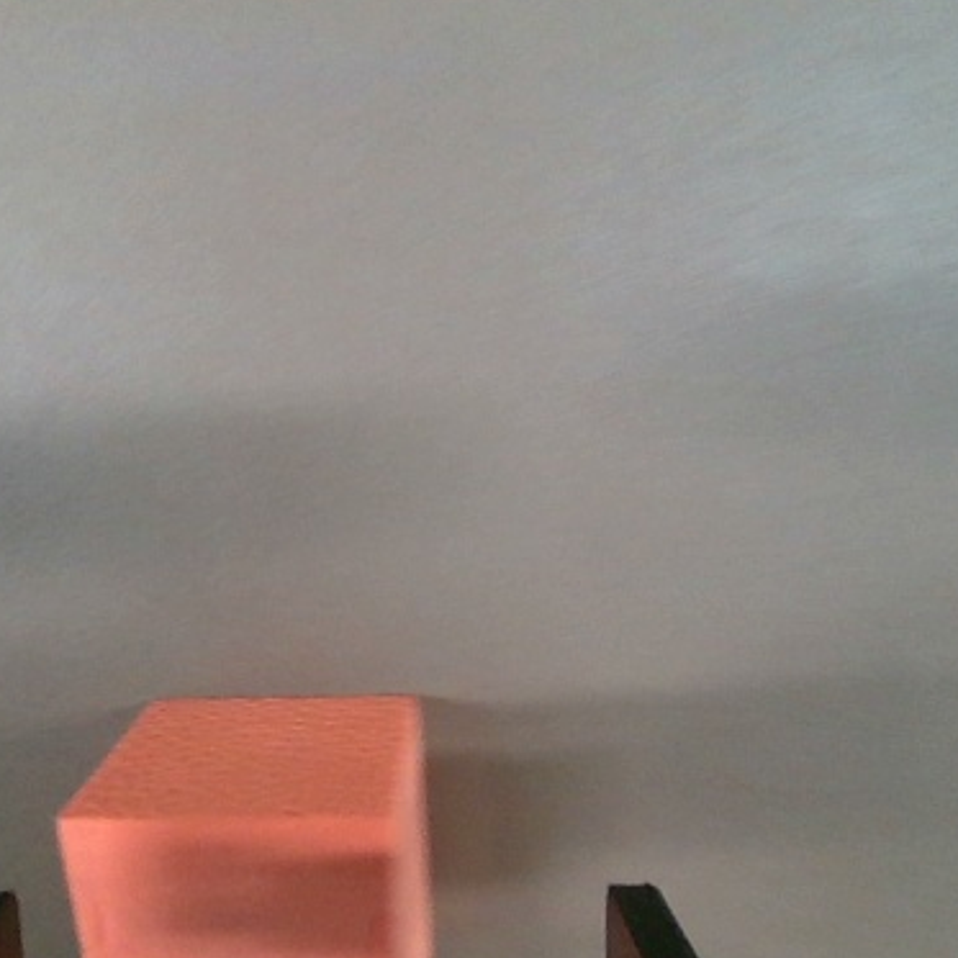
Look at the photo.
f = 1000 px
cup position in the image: cup not visible
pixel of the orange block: (250,910)
